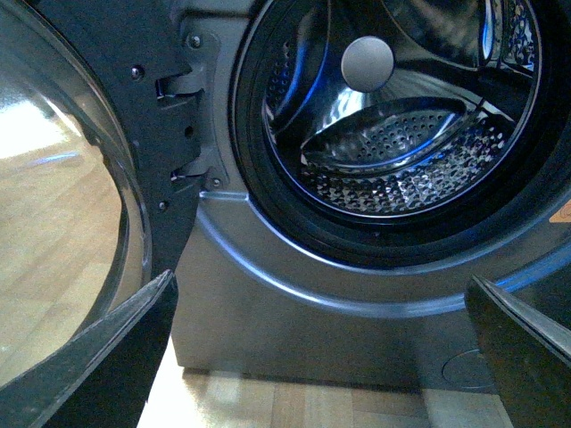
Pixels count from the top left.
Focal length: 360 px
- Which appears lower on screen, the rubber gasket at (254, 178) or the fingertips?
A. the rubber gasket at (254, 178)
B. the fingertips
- B.
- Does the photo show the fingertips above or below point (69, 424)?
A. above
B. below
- A.
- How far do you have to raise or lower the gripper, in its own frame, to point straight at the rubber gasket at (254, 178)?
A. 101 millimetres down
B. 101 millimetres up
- A.
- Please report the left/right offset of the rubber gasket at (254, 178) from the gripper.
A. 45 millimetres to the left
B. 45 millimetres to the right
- A.
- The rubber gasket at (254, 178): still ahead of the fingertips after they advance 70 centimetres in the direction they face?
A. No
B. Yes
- A.
